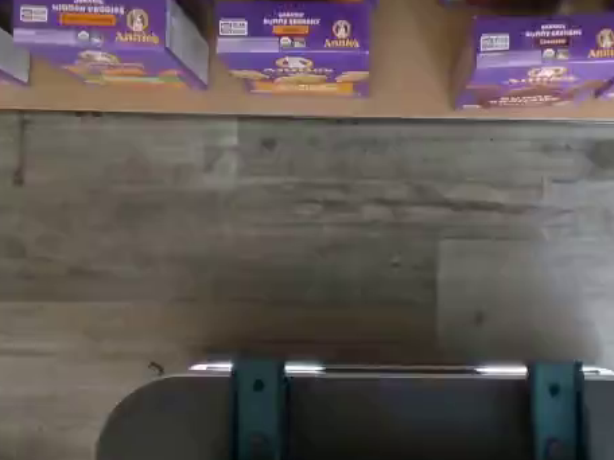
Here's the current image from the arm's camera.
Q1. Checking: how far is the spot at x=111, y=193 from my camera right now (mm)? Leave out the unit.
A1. 1020

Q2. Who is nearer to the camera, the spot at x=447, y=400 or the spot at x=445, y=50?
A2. spot at x=447, y=400

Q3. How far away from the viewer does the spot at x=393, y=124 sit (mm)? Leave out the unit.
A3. 990

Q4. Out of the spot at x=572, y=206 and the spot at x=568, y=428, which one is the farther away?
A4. spot at x=572, y=206

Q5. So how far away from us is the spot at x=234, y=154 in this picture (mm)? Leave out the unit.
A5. 1007

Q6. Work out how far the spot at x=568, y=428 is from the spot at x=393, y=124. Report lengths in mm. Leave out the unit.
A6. 470

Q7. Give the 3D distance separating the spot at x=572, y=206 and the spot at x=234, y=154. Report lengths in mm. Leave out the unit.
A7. 417

